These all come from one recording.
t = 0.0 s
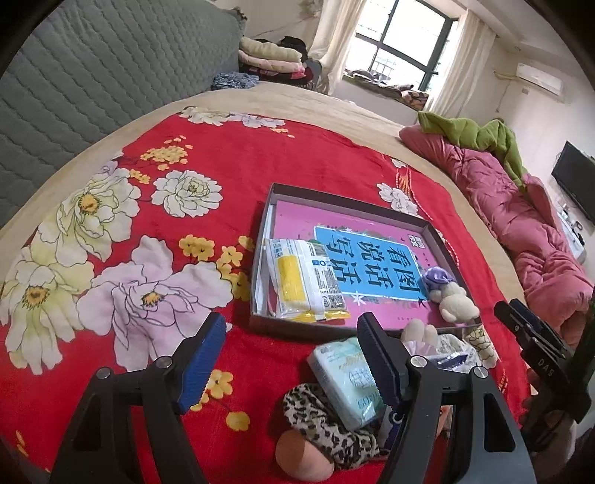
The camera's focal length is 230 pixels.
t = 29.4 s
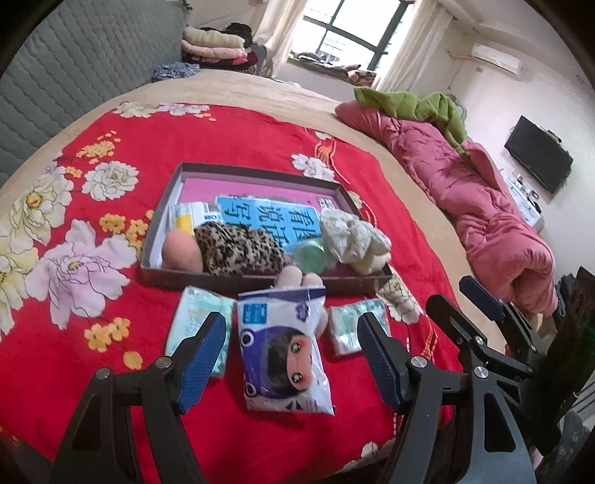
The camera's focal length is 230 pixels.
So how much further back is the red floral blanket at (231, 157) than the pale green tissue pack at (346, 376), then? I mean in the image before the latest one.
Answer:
238 mm, approximately.
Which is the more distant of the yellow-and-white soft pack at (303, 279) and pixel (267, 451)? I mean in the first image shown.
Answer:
That's the yellow-and-white soft pack at (303, 279).
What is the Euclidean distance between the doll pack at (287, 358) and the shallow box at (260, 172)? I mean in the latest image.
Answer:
About 317 mm apart.
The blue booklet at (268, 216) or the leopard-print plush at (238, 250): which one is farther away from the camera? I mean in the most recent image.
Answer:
My answer is the blue booklet.
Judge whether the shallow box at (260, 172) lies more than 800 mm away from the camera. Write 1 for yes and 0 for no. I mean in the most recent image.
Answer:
0
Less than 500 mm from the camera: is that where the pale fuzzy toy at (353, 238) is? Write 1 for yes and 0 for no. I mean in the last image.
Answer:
1
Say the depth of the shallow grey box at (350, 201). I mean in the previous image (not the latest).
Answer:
Looks like 361 mm.
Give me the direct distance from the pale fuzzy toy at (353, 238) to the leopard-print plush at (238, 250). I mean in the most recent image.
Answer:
I'd say 129 mm.
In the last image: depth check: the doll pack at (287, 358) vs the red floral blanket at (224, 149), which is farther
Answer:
The red floral blanket, by depth.
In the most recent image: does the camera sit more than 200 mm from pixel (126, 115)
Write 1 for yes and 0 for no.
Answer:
1
